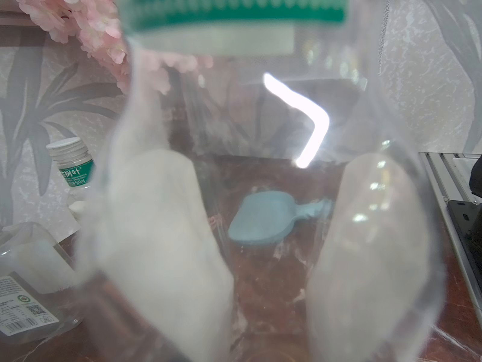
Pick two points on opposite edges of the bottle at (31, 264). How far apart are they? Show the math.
Real span ≈ 14.8 cm
Edge pixels: (31, 222), (31, 340)
Apparent span = 340 − 222 = 118 px
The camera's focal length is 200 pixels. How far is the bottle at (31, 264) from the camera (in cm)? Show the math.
Distance from the camera = focal length × real span / apparent span = 200 × 14.8 / 118 = 25.1 cm
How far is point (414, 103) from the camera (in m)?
0.505
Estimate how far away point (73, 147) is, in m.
0.293
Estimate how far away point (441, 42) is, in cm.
43.5
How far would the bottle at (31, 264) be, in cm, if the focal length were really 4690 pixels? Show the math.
Distance from the camera = focal length × real span / apparent span = 4690 × 14.8 / 118 = 588.2 cm
